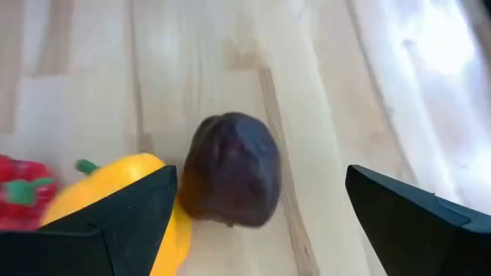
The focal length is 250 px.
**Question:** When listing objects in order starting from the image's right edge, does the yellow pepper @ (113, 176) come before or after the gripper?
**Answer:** after

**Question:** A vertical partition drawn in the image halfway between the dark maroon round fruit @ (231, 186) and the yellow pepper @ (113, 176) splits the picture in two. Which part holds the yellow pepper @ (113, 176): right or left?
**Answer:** left

